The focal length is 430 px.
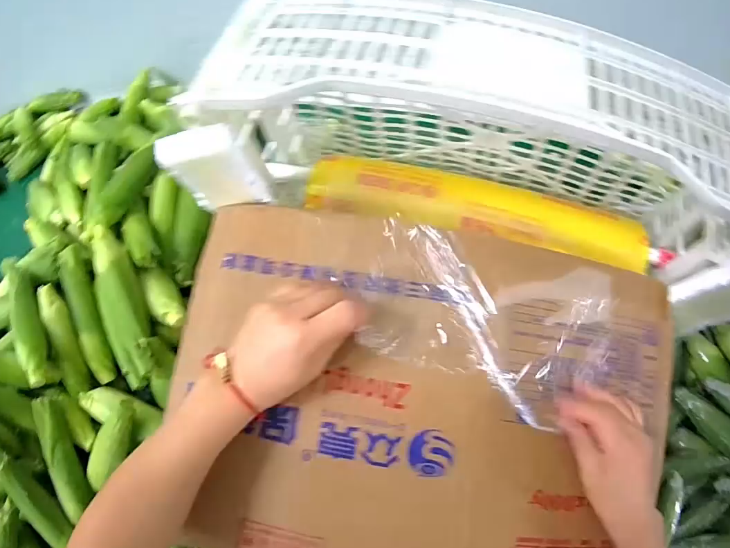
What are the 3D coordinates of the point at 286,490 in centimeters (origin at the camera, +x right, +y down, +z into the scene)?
(-6.8, 17.7, 31.8)

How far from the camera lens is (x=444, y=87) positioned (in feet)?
0.93

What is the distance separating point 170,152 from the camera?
32.8 centimetres

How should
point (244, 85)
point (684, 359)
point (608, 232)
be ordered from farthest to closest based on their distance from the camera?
point (684, 359)
point (608, 232)
point (244, 85)

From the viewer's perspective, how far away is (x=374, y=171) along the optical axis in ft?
1.62

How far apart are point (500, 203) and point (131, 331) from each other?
53.0 cm

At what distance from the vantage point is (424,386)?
1.147 feet

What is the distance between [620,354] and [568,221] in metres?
0.17

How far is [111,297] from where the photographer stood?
0.57m

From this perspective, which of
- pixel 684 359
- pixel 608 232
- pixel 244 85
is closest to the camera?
pixel 244 85

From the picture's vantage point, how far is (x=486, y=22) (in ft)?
1.04

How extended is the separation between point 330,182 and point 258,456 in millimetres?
302

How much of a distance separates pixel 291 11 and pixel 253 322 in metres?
0.28

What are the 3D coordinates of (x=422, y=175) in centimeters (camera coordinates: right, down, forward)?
(6.8, -11.8, 49.9)

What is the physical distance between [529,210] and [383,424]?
0.29 m

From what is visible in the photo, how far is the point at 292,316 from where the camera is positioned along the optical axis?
31.3 cm

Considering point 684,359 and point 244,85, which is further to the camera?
point 684,359

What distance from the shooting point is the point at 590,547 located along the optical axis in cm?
28.8

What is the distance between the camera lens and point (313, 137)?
1.842 feet

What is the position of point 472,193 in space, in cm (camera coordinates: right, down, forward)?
(12.3, -9.4, 47.8)

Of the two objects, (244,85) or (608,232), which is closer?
(244,85)

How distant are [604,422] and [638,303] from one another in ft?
0.48
